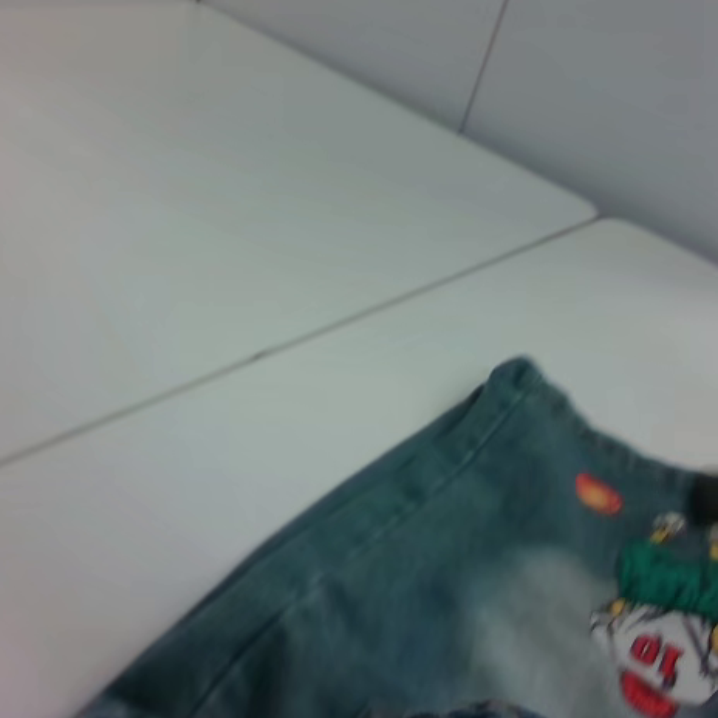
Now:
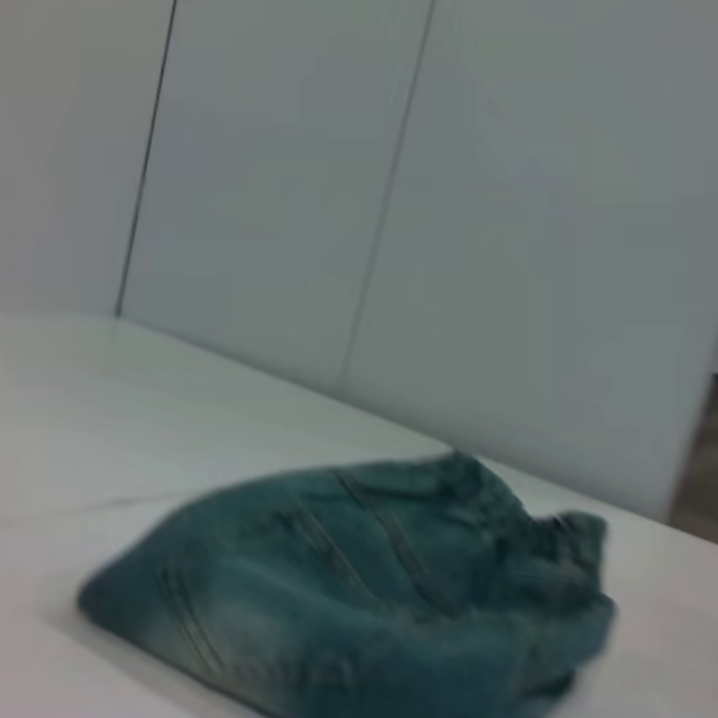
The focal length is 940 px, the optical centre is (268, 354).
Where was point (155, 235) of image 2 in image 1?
out of view
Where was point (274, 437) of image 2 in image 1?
[402, 216]
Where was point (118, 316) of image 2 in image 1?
[199, 2]
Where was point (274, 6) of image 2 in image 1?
out of view
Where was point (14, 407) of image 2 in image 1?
[115, 193]
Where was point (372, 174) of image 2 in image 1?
out of view
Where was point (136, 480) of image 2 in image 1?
[268, 316]
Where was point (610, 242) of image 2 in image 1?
out of view
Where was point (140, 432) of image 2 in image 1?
[257, 225]
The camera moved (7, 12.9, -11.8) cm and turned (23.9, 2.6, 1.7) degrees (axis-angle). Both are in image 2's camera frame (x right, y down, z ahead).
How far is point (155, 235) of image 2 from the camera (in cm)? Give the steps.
Match in image 1: out of view, so can't triangulate
Depth: about 128.8 cm
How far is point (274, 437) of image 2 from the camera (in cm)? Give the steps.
Match in image 1: (402, 216)
Lens distortion: small
Corrected for the turn = (402, 216) rotated by (-23.9, -2.6, -1.7) degrees = (363, 612)
Disparity in y = 612 - 437 = 175 px
Pixels from centre = 612 - 354 = 258 px
Depth = (focal length * move down - pixels from centre * move ahead) / disparity = (940 * 12.9 - 258 * (-11.8)) / 175 = (12126 - (-3044.4)) / 175 = 15170.4 / 175 = 86.7 cm
